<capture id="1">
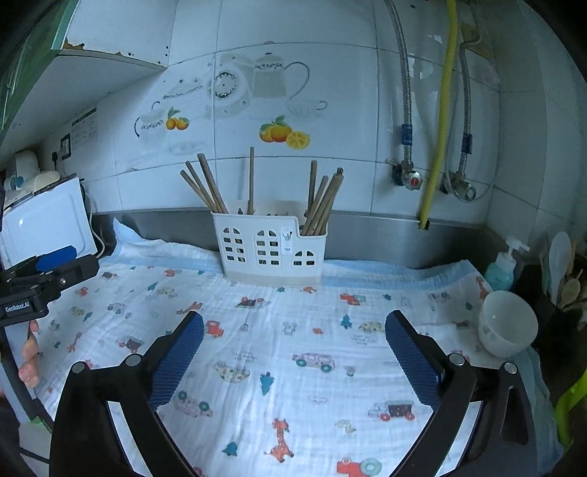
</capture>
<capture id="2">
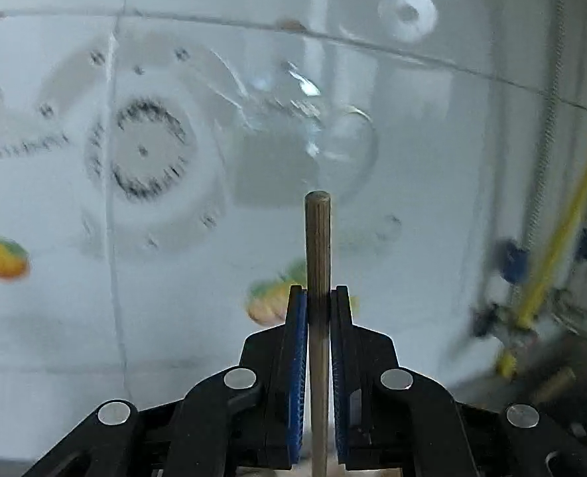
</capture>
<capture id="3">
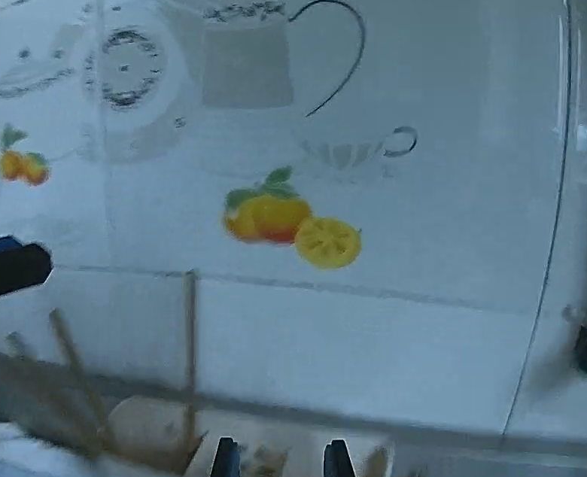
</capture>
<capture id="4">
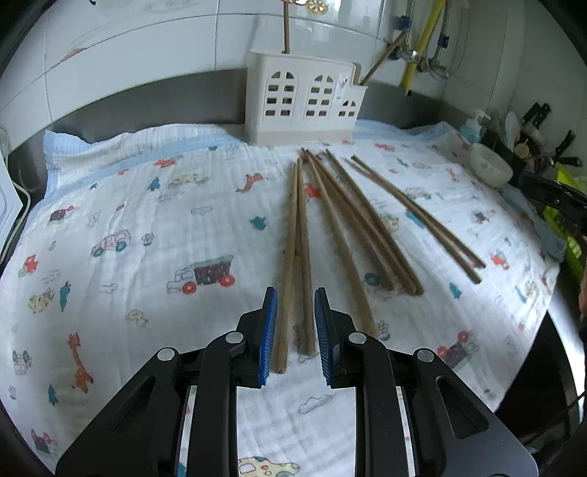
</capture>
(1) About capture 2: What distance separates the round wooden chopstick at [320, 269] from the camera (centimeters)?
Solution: 11.9
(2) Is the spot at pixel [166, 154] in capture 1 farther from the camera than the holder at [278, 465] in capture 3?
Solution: Yes
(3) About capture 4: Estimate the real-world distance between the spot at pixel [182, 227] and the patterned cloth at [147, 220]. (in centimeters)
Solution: 4.5
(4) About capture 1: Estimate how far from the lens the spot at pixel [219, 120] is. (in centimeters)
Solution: 39.4
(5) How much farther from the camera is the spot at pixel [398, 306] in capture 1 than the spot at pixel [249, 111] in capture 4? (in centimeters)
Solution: 6.9
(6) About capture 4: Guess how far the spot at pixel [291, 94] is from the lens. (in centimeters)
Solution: 26.9
